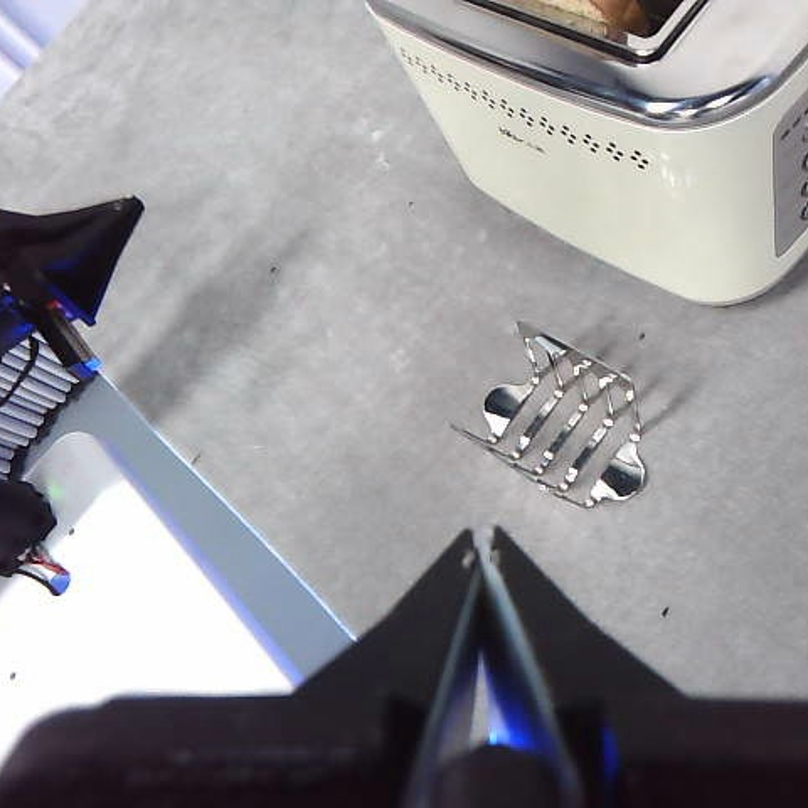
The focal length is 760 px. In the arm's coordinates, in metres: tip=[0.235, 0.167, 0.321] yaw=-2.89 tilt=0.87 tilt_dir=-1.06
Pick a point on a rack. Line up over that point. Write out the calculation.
Rack: pixel (566, 421)
Where the gripper would land: (656, 717)
Error right in the picture ≈ -0.038 m
Error up in the picture ≈ 0.167 m
Picture right, in the arm's axes = (cos(yaw), sin(yaw)) = (cos(-2.89), sin(-2.89)) = (-0.969, -0.249)
Picture up, in the arm's axes = (-sin(yaw), cos(yaw)) = (0.249, -0.969)
Move = error right * picture right + error up * picture up = -0.038 * (-0.969, -0.249) + 0.167 * (0.249, -0.969) = (0.078, -0.152) m
Goal = tip + move = (0.235, 0.167) + (0.078, -0.152) = (0.313, 0.015) m
Length of the move = sqrt(0.078^2 + (-0.152)^2) = 0.171 m
Lined up before moving (within 0.02 m)? 0.171 >= 0.02, so no
